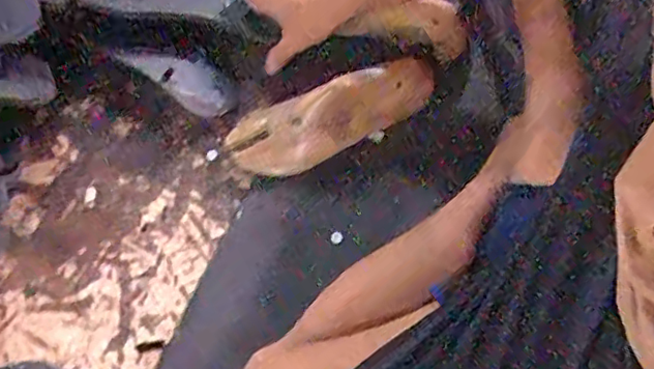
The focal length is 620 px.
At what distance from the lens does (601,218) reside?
0.488 metres

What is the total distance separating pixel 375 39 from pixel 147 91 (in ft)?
0.962

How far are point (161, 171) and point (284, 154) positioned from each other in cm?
15.7

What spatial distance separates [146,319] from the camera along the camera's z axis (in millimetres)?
681

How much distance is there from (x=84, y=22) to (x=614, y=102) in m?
0.573

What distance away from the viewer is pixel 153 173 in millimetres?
729

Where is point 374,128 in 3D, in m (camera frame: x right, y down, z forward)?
(0.050, -0.060, 0.657)

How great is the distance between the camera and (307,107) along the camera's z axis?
0.651 meters

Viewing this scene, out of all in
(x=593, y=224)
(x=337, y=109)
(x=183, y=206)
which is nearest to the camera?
(x=593, y=224)

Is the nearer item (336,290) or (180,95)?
(336,290)

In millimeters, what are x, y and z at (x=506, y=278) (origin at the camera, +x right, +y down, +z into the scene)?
(148, 77, 506)

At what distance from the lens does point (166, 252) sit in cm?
70.5

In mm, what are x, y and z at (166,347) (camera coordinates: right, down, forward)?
(-175, 177, 670)

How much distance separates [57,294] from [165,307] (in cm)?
13.2

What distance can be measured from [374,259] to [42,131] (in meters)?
0.425

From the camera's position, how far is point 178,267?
0.697m

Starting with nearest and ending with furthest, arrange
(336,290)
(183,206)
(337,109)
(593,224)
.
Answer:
(593,224)
(336,290)
(337,109)
(183,206)

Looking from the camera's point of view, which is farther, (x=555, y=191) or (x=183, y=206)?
(x=183, y=206)

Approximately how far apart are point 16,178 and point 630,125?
25.40 inches

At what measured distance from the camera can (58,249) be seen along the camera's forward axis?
0.717 meters

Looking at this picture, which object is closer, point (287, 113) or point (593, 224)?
point (593, 224)

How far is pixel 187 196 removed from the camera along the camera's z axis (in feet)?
2.351

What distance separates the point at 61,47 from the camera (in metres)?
0.718
